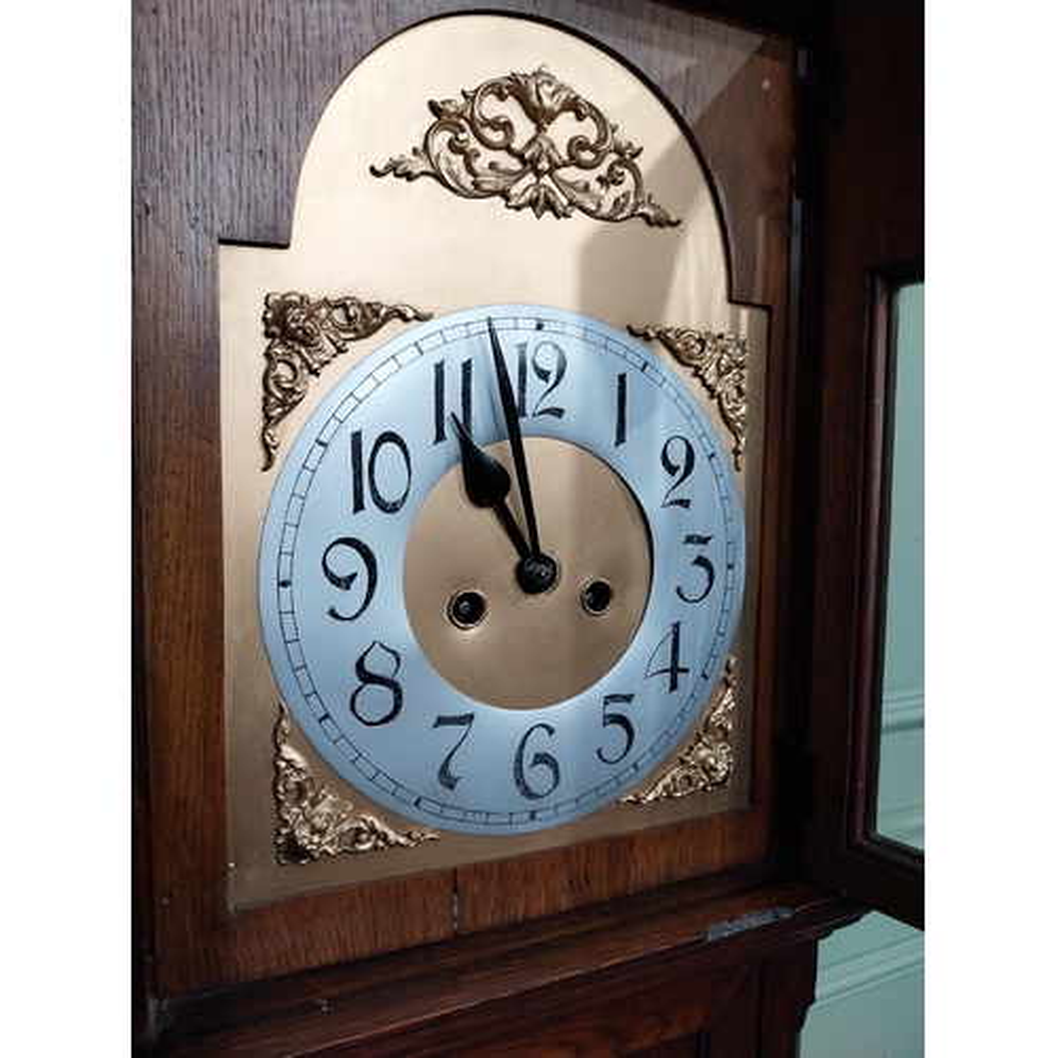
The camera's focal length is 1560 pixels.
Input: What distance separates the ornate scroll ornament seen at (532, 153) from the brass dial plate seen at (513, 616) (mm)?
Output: about 217 mm
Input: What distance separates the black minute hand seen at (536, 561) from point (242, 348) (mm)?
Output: about 168 mm
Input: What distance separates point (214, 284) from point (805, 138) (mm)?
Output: about 317 mm
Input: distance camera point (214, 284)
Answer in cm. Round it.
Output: about 67 cm
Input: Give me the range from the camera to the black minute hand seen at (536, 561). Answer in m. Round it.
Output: about 0.73 m
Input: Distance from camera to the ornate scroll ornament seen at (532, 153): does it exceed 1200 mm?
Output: no
